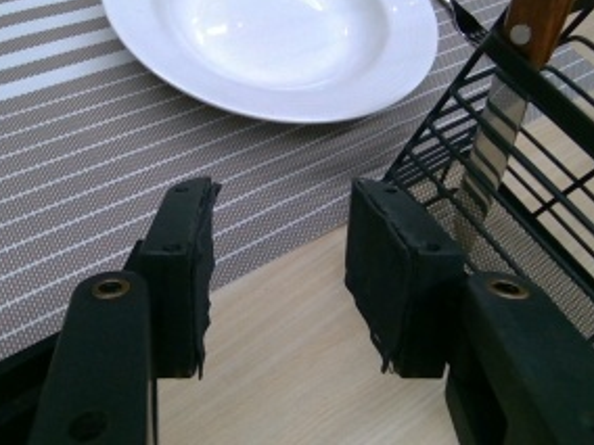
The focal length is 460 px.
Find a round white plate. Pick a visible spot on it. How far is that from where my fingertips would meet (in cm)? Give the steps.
Where the fingertips would meet: pixel (283, 224), depth ≈ 11.4 cm
Round white plate: pixel (285, 30), depth ≈ 30.4 cm
Forward = object depth - fingertip depth = 30.4 - 11.4 = 19.0 cm
Right of the fingertips ≈ 1.8 cm
Down from the fingertips ≈ -11.8 cm
Total distance = sqrt(forward^2 + right^2 + down^2) = sqrt(19.0^2 + 1.8^2 + (-11.8)^2) = 22.4 cm
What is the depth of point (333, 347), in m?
0.211
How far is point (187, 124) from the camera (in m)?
0.263
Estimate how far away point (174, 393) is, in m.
0.192
